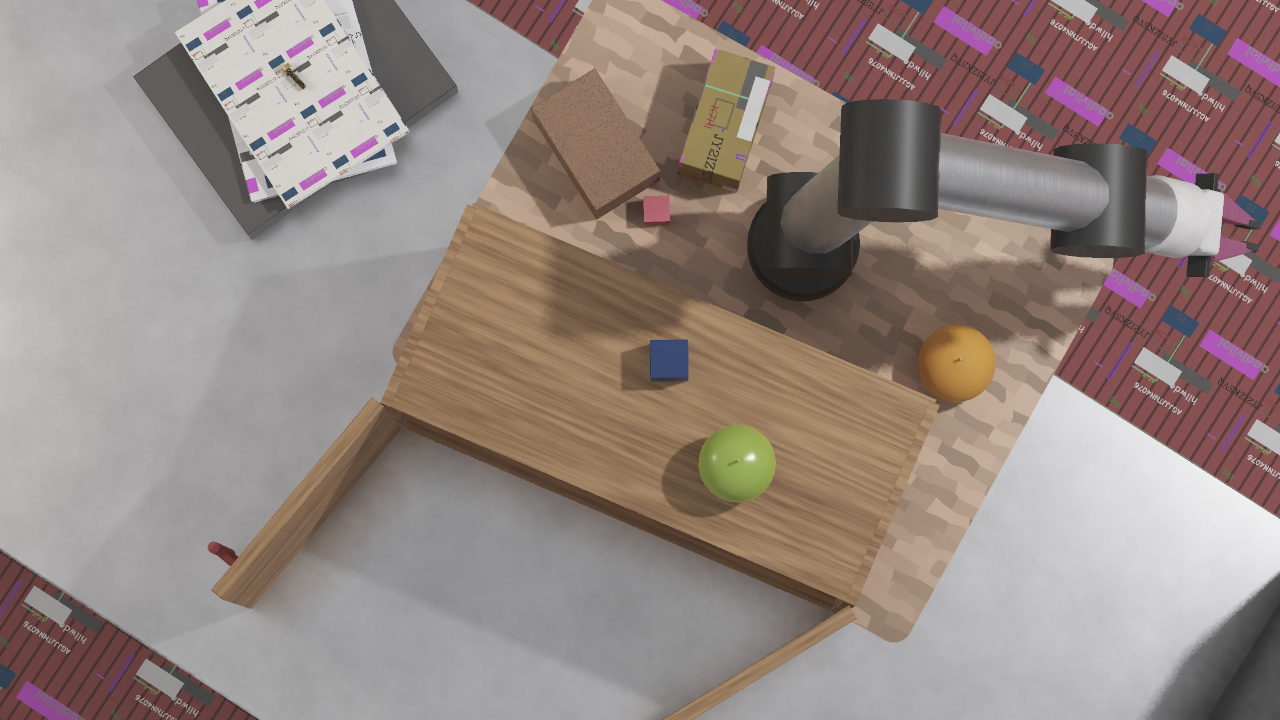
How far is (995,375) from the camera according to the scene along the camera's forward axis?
11.560 ft

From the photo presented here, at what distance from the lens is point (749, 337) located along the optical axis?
128.81 inches

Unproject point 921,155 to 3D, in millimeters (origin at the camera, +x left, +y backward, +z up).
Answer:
(-232, -2961, 169)

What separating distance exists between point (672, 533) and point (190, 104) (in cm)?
63.1

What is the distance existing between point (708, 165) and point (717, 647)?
0.469 metres

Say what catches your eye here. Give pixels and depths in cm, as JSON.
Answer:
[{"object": "block", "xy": [669, 360], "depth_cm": 323.5}]

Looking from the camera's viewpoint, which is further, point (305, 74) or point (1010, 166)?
point (305, 74)

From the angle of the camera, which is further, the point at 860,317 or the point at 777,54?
the point at 777,54

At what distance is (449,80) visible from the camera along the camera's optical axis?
3514mm

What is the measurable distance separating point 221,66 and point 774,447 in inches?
26.89

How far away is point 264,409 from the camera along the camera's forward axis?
3.519m

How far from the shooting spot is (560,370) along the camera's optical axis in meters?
3.268

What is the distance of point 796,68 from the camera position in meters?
4.177

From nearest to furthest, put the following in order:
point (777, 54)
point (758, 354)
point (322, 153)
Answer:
point (758, 354) < point (322, 153) < point (777, 54)

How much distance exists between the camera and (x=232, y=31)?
11.467ft

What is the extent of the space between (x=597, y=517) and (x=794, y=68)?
860 mm

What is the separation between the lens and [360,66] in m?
3.492

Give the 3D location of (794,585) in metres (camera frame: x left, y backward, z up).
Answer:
(-0.150, -3.492, -0.219)
